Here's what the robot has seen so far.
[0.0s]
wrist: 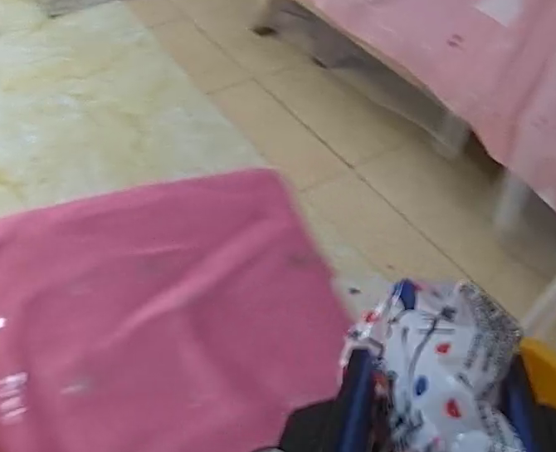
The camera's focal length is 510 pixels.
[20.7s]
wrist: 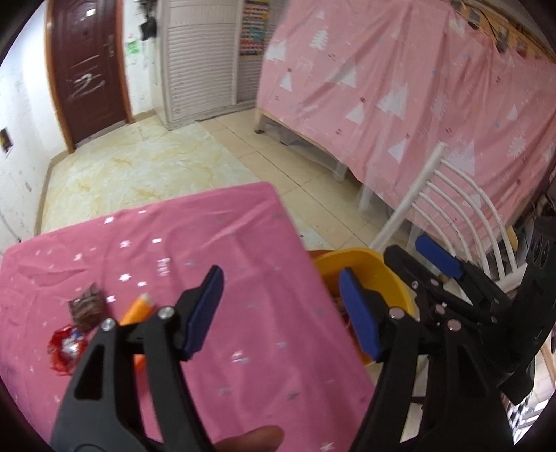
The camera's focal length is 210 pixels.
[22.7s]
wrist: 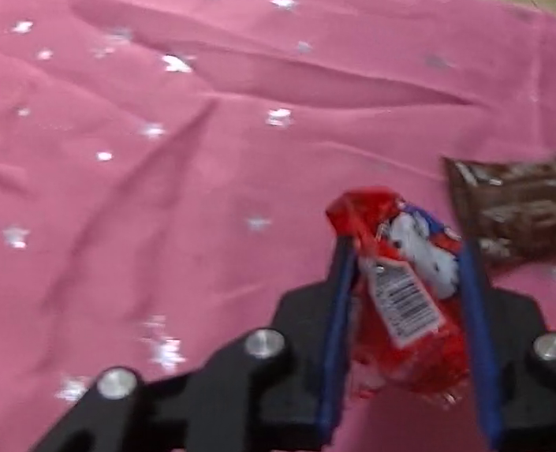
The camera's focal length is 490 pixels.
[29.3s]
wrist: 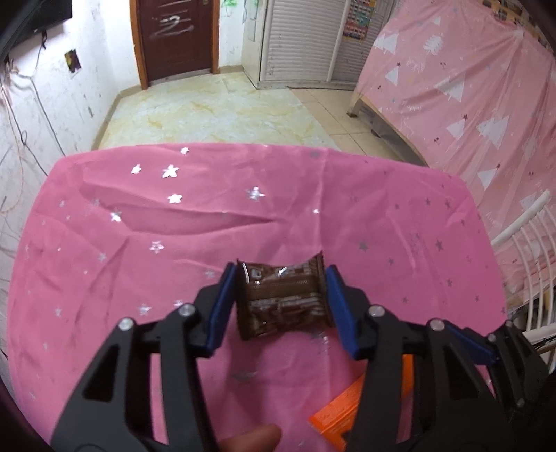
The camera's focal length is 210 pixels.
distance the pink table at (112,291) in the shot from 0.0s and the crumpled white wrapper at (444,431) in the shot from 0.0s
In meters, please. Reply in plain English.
Approximately 0.19m.
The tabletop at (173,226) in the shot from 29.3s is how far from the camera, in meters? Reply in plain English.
Its depth is about 0.14m.
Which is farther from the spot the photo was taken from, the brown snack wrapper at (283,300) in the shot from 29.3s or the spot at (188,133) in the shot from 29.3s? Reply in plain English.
The spot at (188,133) in the shot from 29.3s sits farther back.
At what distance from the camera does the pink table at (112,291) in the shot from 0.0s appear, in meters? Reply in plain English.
I'd estimate 0.24m.
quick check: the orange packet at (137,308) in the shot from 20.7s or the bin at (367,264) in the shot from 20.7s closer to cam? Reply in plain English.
The orange packet.
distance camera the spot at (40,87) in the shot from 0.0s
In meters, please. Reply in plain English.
Close to 1.56m.
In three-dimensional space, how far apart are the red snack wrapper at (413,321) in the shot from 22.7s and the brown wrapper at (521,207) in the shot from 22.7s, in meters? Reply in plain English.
Somewhere around 0.09m.
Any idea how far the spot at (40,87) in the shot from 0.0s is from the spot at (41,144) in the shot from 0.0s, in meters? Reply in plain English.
About 0.30m.
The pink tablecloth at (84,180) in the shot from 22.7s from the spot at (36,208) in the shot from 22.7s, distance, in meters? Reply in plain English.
Approximately 0.02m.
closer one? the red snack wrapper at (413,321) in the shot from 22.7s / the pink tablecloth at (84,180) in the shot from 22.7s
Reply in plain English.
Looks like the red snack wrapper.
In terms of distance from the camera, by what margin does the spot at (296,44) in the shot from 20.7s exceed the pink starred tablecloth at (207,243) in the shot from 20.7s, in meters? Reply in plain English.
About 0.92m.
